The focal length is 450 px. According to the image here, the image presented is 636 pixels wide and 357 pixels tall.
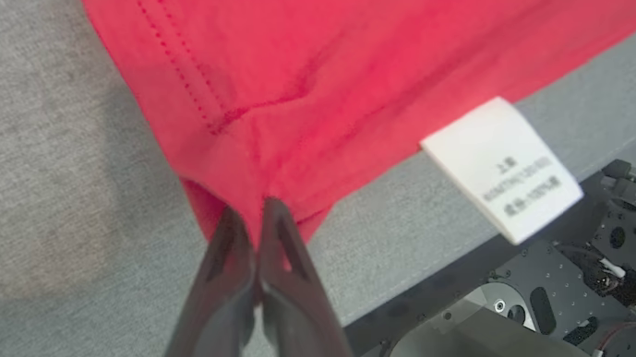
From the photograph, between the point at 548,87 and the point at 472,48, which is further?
the point at 548,87

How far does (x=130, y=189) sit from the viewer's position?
0.463 ft

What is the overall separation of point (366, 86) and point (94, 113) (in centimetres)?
8.7

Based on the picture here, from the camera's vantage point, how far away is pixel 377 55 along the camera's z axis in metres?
0.154

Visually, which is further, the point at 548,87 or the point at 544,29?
the point at 548,87

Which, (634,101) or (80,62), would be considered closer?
(80,62)

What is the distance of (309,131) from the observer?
0.144 metres

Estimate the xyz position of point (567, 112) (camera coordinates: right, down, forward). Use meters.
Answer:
(0.112, -0.030, 0.218)

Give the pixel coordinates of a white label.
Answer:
(503,170)

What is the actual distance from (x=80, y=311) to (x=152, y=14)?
0.096 meters

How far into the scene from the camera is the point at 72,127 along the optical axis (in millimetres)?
131

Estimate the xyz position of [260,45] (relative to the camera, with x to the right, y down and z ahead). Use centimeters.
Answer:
(-1.8, -4.1, 14.0)

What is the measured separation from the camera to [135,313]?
14.9 cm

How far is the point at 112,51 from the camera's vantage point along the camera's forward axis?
0.124 meters

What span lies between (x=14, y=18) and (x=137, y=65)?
3.8 centimetres

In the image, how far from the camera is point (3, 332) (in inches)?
5.28

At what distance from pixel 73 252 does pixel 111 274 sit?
0.014 metres

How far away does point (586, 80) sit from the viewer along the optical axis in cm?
21.8
